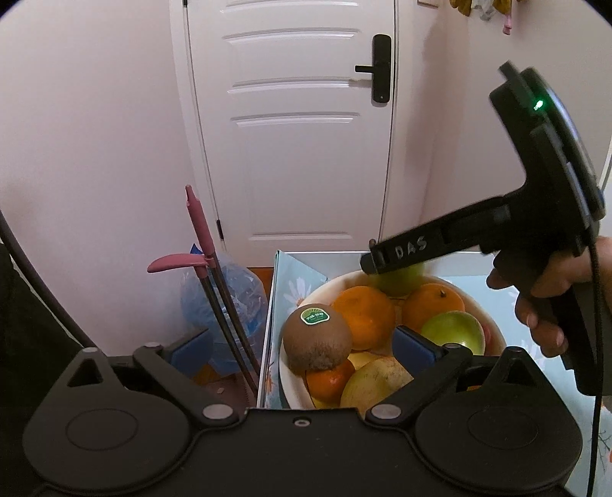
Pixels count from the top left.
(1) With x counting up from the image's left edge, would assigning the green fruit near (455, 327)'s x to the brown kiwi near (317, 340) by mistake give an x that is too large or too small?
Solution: too large
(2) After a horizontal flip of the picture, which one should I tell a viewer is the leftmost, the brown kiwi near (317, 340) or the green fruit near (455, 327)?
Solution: the green fruit
